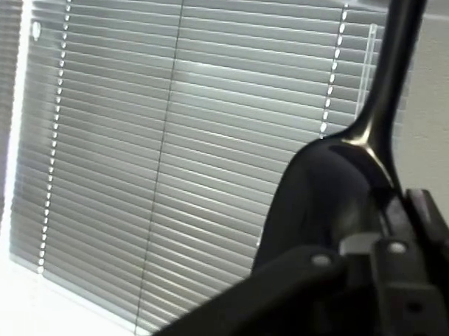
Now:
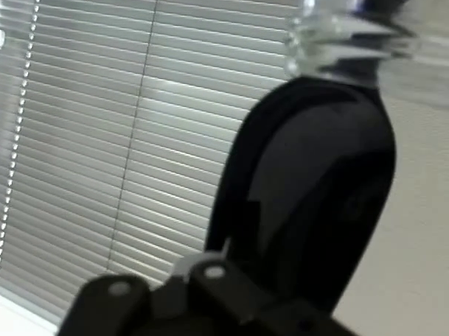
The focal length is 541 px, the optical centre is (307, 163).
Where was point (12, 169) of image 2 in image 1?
[52, 157]
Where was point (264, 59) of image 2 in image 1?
[293, 36]
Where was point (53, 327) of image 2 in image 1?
[99, 308]
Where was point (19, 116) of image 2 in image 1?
[57, 105]
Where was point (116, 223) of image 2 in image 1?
[154, 205]
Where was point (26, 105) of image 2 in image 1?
[64, 93]
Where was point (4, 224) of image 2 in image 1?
[47, 210]
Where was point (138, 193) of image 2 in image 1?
[174, 175]
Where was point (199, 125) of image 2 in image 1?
[232, 106]
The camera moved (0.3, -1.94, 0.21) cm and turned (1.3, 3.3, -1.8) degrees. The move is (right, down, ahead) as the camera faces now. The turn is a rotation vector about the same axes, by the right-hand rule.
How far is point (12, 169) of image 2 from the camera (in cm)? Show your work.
Same point in image 1: (52, 157)
Lens distortion: small
Without the rotation = (52, 157) rotated by (-1.3, -3.3, 1.8) degrees = (13, 161)
Parallax in y = 161 − 169 = -8 px, too small to triangulate
Estimated depth ≈ 131.3 cm
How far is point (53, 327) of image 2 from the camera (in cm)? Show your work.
Same point in image 1: (99, 308)
Lens distortion: small
Without the rotation = (99, 308) rotated by (-1.3, -3.3, 1.8) degrees = (56, 318)
Parallax in y = 318 − 327 = -9 px, too small to triangulate
Estimated depth ≈ 126.2 cm
